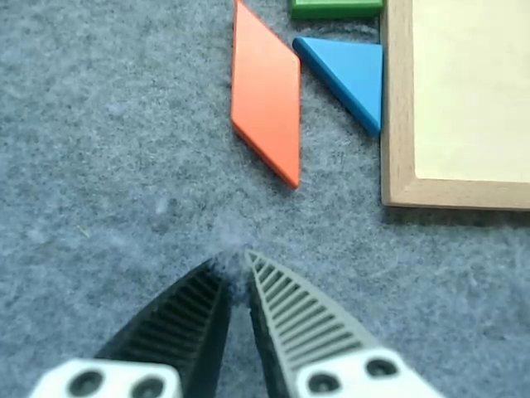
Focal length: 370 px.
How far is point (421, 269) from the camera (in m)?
0.14
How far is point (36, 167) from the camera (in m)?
0.14
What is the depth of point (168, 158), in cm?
14.0
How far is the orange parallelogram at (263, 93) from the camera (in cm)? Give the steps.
Actual span ≈ 2.4 cm
Edge pixels: (232, 93), (299, 94)
Apparent span = √((299 - 232)² + (94 - 93)²) = 67 px
Depth = focal length × actual span / apparent span = 370 × 2.4 / 67 = 13.3 cm
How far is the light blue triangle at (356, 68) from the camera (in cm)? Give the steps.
Actual span ≈ 2.5 cm
Edge pixels: (332, 91), (381, 46)
Apparent span = √((381 - 332)² + (91 - 46)²) = 67 px
Depth = focal length × actual span / apparent span = 370 × 2.5 / 67 = 13.8 cm
